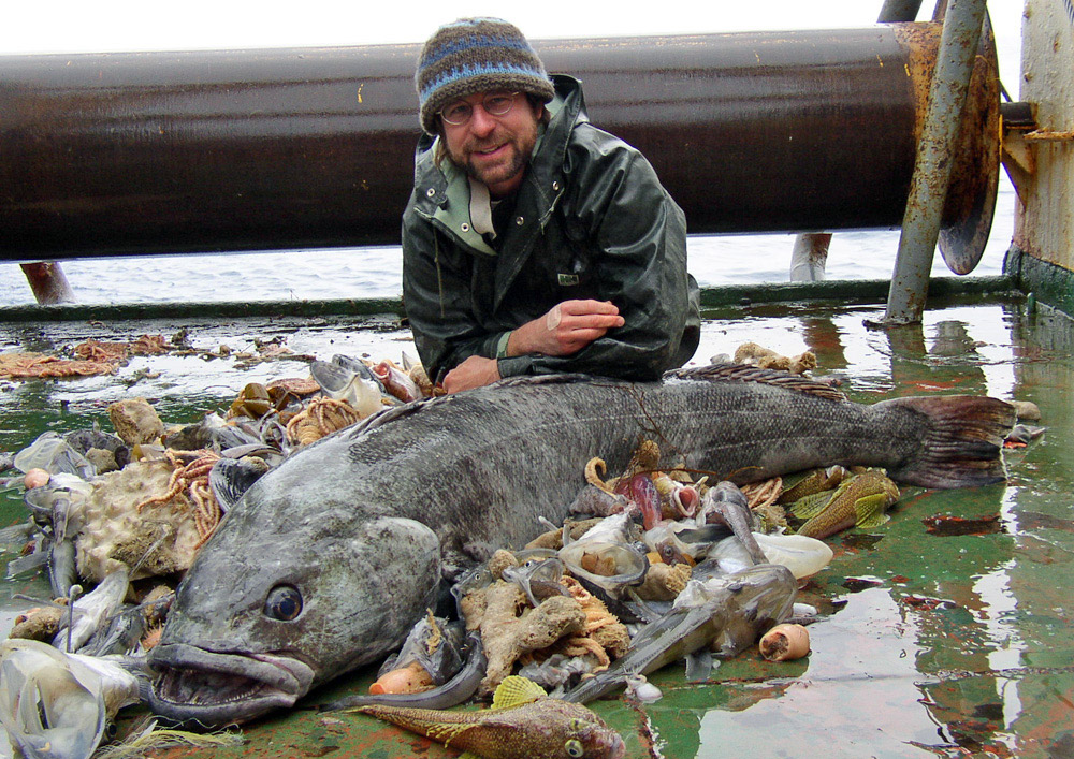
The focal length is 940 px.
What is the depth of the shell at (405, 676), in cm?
241.4
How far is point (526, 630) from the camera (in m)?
2.418
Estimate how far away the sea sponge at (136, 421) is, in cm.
432.4
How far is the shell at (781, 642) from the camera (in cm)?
245.5
